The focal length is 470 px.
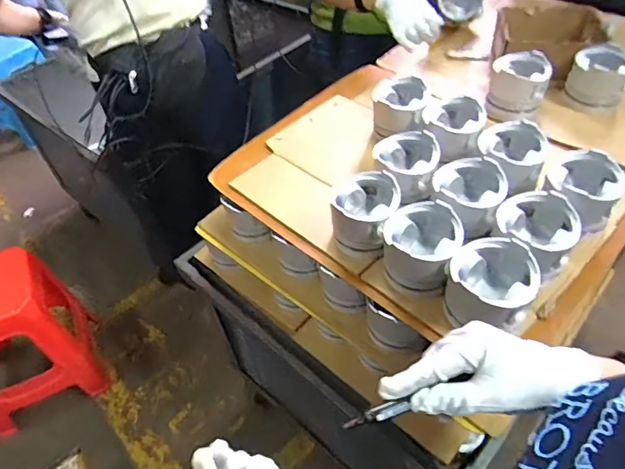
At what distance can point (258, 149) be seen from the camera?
93.3 cm

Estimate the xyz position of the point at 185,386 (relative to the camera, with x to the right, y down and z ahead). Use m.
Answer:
(-0.412, 0.494, 1.537)

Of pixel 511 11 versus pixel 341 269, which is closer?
pixel 341 269

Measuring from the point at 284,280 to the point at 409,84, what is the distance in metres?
0.428

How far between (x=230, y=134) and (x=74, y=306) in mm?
946

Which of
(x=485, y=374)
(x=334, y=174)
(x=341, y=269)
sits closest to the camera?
(x=485, y=374)

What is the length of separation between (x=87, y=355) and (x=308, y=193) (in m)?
0.994

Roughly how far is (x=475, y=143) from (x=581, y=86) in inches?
12.08

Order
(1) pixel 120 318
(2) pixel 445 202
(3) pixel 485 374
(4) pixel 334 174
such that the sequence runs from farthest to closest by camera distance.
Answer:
(1) pixel 120 318, (4) pixel 334 174, (2) pixel 445 202, (3) pixel 485 374

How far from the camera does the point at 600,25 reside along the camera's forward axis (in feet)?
3.389

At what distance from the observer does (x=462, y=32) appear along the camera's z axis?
1.102 meters

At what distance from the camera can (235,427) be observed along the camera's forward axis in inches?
59.68

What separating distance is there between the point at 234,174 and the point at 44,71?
36.64 inches

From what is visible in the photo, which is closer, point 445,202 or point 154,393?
point 445,202

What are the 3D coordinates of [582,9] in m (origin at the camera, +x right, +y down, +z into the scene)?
(0.596, -0.497, 1.044)

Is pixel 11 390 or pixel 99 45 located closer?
pixel 99 45

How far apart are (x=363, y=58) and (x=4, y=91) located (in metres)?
1.169

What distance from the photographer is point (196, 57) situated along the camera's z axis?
1.057m

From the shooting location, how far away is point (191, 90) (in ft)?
3.490

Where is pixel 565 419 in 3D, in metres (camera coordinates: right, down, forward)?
(0.169, 0.124, 0.316)

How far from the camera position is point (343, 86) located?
1065 mm

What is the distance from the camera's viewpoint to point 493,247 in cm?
60.9

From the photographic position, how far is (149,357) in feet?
5.152
